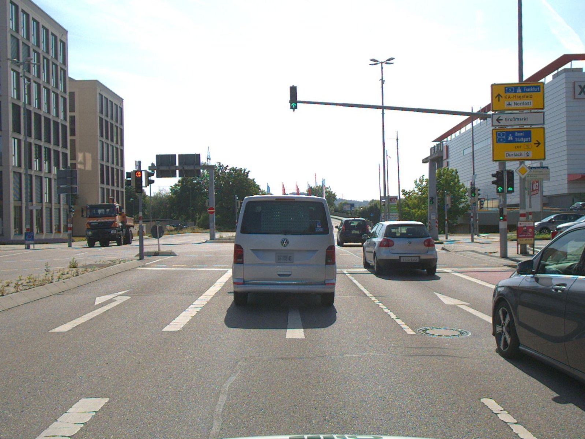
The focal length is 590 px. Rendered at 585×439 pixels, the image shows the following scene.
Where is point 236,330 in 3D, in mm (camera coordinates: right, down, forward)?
(-787, 1502, 8386)

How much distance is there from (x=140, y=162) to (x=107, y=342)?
51.2 ft

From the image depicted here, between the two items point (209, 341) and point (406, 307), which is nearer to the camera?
point (209, 341)

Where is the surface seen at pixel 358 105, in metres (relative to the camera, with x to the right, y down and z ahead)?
(2.51, -4.17, 22.53)

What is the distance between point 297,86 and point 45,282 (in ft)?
41.5

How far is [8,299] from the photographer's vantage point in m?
10.3

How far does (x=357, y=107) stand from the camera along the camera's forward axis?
890 inches

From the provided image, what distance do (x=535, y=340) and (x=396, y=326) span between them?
2.63 meters

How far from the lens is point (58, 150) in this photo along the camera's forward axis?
2995 inches

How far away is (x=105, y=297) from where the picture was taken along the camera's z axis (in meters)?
11.7

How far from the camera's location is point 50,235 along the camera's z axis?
73003 millimetres

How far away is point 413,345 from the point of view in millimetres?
7256

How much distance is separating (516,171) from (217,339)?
1787 cm

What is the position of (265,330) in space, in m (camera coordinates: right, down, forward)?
(-0.37, 1.48, 8.25)

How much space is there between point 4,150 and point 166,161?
24.9 metres

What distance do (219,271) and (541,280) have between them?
1222 cm

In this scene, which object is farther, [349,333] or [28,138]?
[28,138]

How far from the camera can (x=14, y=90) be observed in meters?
64.8

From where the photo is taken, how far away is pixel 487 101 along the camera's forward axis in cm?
2243

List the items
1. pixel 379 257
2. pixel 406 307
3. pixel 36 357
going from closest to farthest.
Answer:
pixel 36 357, pixel 406 307, pixel 379 257

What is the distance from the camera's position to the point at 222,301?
36.6ft

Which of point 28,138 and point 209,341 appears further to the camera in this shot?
point 28,138

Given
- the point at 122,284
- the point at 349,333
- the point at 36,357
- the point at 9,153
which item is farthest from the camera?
the point at 9,153
